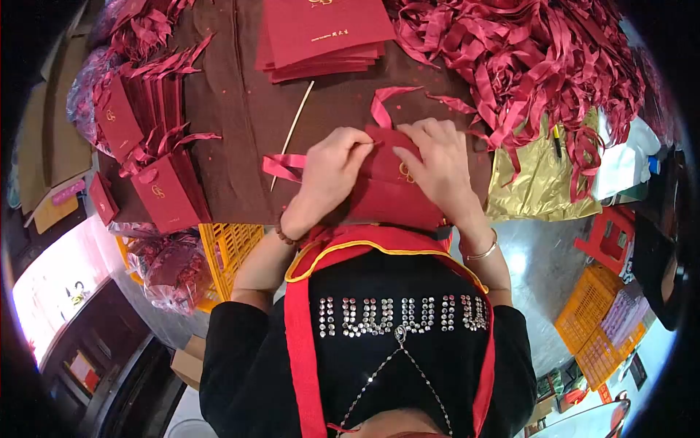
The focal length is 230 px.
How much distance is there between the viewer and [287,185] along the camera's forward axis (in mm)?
336

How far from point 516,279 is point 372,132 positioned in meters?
1.422

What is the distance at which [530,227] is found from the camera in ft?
3.036

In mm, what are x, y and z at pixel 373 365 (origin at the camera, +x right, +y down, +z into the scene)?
(19, 117, 156)

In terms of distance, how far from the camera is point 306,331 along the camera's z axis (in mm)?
158

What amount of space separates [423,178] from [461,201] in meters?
0.053

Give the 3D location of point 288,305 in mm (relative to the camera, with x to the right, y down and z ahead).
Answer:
(-52, 71, 178)

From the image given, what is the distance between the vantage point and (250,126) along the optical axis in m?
0.301

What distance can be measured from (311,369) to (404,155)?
0.254 meters

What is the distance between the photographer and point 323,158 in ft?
0.795

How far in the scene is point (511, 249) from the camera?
0.999 m

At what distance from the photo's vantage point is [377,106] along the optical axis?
0.905 ft

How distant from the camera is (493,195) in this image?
340 millimetres

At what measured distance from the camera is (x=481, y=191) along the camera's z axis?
324 millimetres

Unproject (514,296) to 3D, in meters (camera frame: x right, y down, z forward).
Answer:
(1.127, 0.508, 1.170)
